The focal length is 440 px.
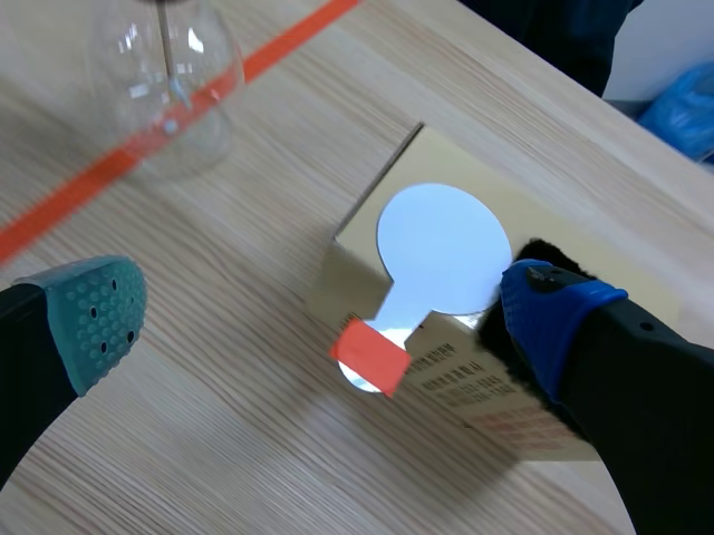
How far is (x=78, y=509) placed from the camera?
22.1 cm

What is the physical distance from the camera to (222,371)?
0.265 m

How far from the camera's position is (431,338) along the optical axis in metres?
0.216

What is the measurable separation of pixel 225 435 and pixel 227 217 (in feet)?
0.472

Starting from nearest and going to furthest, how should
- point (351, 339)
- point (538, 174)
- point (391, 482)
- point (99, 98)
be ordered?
1. point (351, 339)
2. point (391, 482)
3. point (99, 98)
4. point (538, 174)

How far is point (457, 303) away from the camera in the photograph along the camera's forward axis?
0.204 meters

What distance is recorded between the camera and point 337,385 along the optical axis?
0.279 meters

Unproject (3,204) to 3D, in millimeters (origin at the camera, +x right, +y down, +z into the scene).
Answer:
(-228, -38, 272)

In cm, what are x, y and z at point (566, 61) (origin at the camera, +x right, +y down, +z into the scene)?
(25.3, -25.5, 54.1)

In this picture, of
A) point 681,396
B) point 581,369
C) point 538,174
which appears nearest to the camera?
point 681,396

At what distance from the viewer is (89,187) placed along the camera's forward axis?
29.0 centimetres

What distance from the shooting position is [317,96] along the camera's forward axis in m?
0.370

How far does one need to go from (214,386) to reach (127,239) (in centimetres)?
11.3

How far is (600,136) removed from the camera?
0.436 meters

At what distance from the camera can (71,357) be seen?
0.279ft

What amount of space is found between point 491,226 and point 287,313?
0.143m

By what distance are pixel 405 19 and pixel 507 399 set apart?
0.386 metres

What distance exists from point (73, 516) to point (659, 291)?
1.081ft

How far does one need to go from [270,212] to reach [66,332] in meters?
0.239

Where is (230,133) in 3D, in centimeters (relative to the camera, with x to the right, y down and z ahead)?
(-9.9, -9.8, 32.2)

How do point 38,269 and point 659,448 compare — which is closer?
point 659,448

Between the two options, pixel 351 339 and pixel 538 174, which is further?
pixel 538 174

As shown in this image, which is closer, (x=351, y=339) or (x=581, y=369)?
(x=581, y=369)
